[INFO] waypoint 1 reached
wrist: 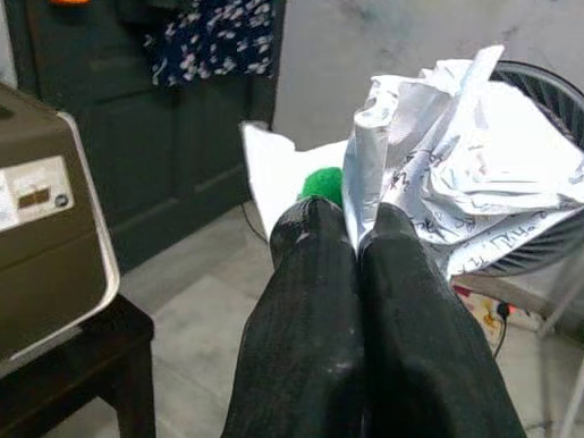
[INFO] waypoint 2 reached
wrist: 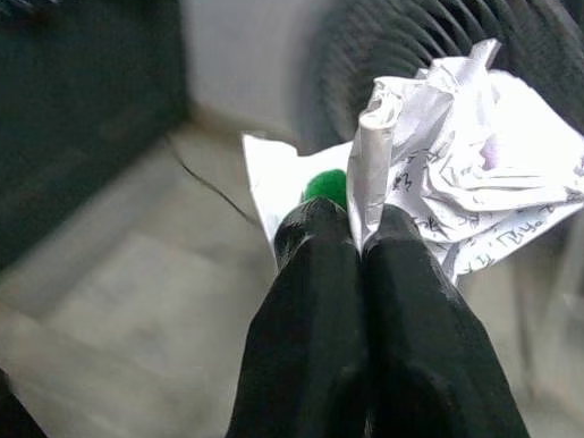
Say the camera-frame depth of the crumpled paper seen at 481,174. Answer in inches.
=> Approximately 4.0 inches
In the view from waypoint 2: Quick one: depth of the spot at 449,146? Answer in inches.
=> Approximately 4.1 inches
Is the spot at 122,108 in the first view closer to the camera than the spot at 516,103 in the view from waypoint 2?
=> No
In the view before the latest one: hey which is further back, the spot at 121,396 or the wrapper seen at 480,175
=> The spot at 121,396
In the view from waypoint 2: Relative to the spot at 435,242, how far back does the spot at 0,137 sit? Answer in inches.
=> Approximately 30.4 inches
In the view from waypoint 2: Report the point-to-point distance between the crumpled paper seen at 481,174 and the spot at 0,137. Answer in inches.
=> Approximately 39.0 inches
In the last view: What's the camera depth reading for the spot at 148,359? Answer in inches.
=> Approximately 35.2 inches
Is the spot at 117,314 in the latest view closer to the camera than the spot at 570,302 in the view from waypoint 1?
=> Yes
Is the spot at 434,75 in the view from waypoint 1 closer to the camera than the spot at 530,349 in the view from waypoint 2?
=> Yes
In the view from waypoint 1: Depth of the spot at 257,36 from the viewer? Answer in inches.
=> Approximately 46.2 inches
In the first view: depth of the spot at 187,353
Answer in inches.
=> Approximately 41.1 inches
